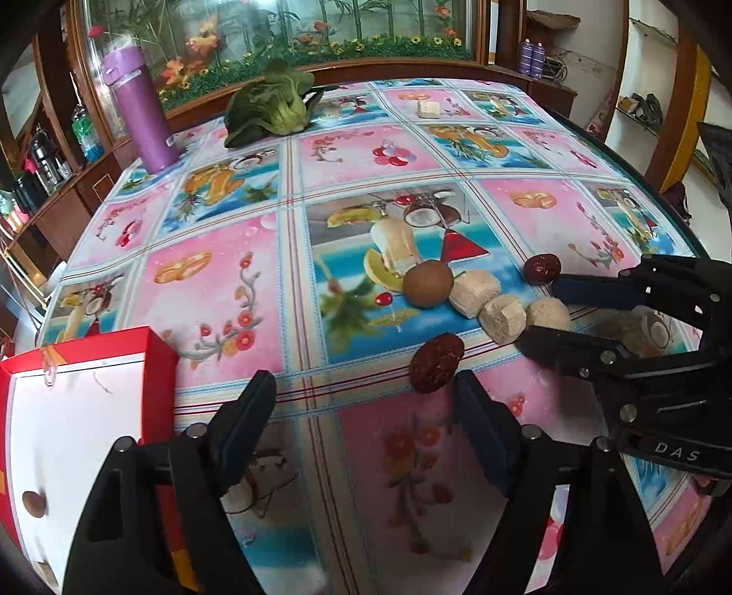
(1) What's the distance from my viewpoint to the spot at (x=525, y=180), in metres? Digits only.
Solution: 0.216
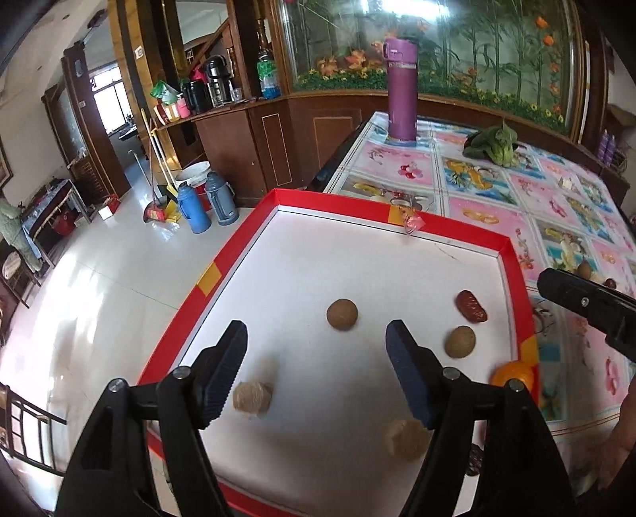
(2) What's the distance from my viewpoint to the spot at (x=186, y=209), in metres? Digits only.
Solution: 1.402
